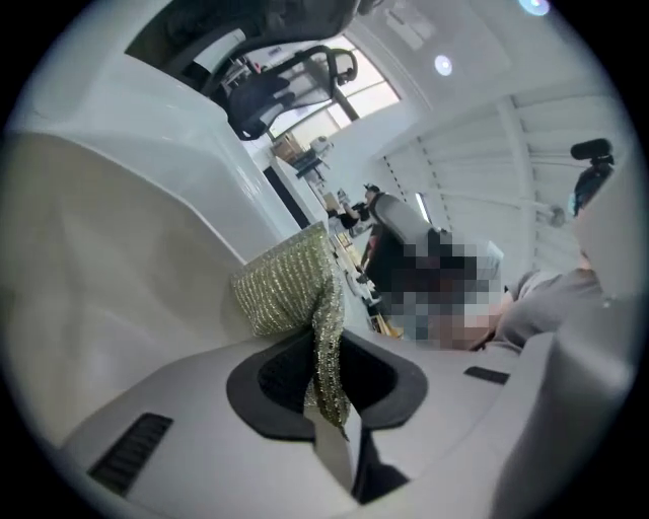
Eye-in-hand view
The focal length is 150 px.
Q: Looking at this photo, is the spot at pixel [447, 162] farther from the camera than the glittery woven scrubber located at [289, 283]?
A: yes
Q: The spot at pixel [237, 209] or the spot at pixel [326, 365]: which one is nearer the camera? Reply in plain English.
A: The spot at pixel [326, 365], I think.
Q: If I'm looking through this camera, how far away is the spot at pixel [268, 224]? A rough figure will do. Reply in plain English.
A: Close to 0.22 metres.
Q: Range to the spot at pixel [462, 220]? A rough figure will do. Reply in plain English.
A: Approximately 2.75 metres.
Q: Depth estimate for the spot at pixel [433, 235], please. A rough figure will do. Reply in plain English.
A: 0.12 metres, roughly.
